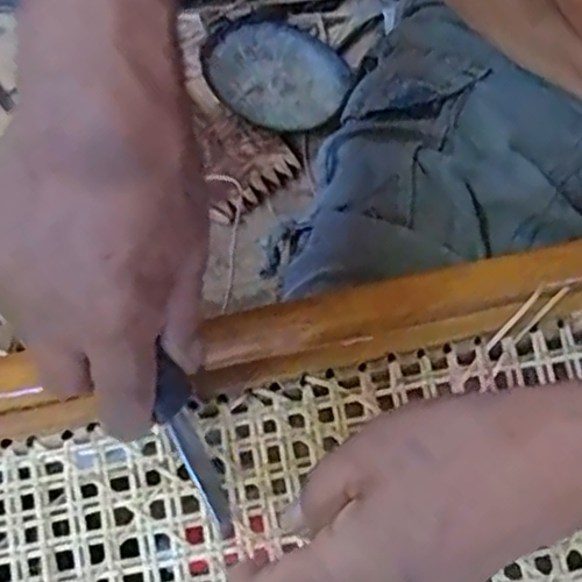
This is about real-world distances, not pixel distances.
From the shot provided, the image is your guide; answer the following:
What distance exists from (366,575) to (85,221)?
147 mm

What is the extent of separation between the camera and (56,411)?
13.01 inches

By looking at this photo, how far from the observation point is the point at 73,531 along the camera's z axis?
31.5 centimetres

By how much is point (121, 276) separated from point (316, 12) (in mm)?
406

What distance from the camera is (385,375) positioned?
333mm

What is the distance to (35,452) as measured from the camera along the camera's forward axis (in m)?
0.324

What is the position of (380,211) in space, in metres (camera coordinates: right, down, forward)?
(0.045, -0.040, 0.379)

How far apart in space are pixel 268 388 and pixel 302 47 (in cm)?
30.3

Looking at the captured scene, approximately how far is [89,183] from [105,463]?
136 millimetres

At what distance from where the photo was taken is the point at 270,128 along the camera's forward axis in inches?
20.07

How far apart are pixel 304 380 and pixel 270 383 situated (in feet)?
0.049

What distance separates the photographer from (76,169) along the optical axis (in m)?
0.241

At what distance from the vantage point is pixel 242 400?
331 mm

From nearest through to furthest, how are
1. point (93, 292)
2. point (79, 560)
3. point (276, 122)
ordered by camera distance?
point (93, 292) → point (79, 560) → point (276, 122)

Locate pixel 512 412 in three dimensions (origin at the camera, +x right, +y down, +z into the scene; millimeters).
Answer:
(72, 40, 244)

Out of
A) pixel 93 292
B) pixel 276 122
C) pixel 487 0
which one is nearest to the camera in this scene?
pixel 93 292

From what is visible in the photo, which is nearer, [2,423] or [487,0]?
[2,423]

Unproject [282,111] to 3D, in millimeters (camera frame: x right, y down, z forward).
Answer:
(-6, -122, 517)

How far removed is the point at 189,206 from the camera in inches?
9.89

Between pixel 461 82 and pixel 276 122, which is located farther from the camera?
pixel 276 122

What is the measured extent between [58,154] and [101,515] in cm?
15.6

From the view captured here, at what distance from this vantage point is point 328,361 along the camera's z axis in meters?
0.335

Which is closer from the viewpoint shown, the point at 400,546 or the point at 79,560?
the point at 400,546
